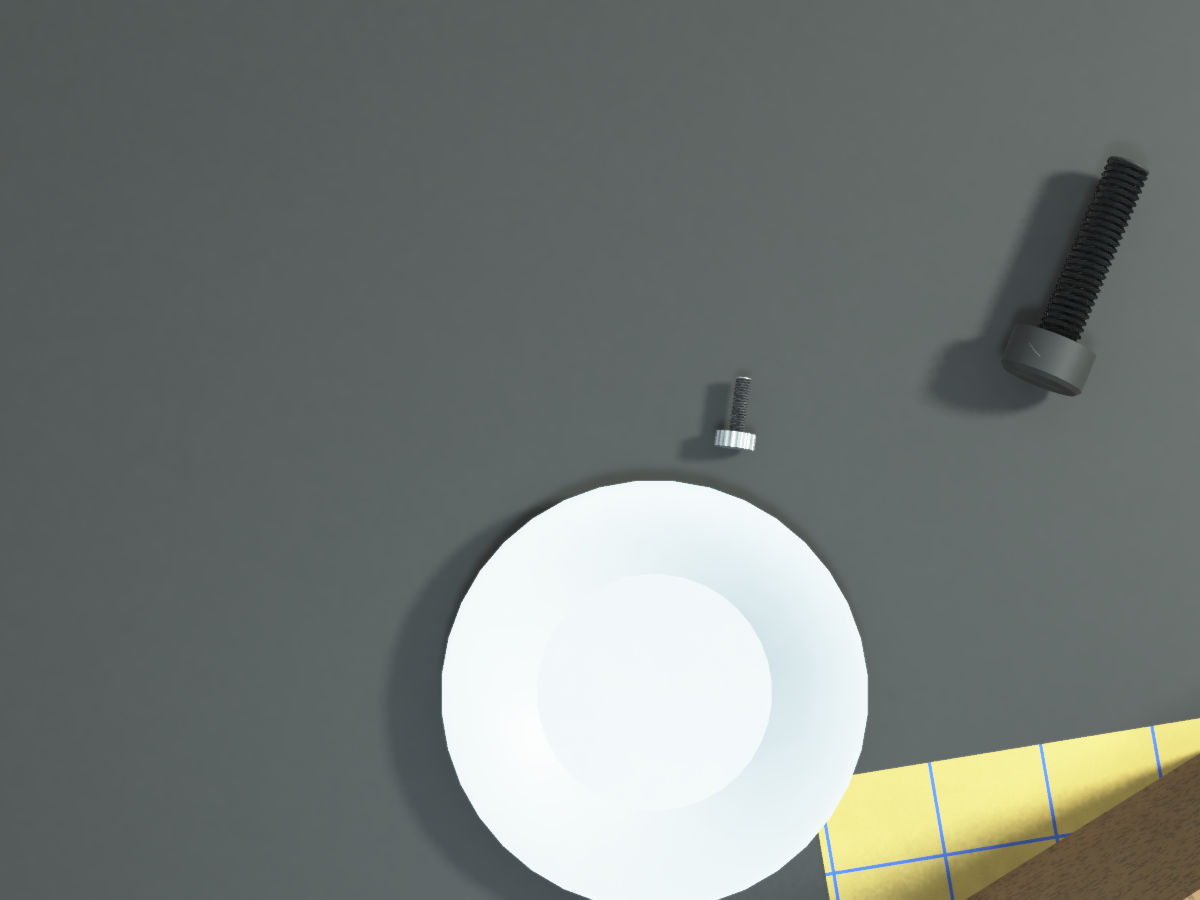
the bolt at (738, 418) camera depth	826 millimeters.
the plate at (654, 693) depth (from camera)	826 millimeters.
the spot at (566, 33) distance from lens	845 millimeters.
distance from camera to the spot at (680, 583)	828 millimeters.
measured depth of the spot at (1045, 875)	786 millimeters.
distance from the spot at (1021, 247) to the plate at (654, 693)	208 millimeters.
